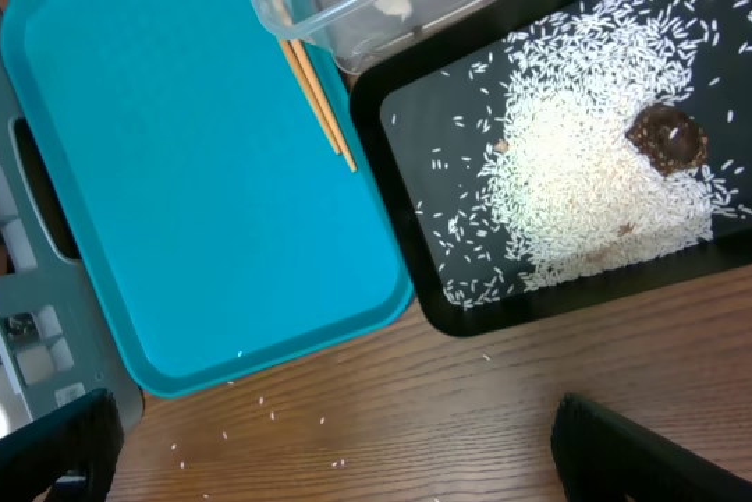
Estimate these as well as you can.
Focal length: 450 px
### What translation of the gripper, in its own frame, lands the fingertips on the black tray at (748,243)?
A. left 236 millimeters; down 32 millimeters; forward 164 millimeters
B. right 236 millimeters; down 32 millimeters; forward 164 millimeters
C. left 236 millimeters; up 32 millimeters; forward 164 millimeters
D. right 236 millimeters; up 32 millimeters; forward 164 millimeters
B

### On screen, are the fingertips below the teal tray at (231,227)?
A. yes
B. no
A

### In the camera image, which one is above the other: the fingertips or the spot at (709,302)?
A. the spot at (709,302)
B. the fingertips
A

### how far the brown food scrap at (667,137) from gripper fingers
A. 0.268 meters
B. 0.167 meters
A

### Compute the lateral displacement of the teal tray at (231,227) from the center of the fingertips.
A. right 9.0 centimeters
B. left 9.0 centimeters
B

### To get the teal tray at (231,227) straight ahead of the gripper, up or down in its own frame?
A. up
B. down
B

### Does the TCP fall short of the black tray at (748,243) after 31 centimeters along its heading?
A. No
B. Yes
A

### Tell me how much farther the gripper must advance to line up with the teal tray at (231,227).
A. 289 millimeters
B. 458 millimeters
A

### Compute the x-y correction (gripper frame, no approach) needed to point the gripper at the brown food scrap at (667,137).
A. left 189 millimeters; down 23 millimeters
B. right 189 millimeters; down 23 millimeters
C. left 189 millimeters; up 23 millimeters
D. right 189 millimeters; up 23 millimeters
D

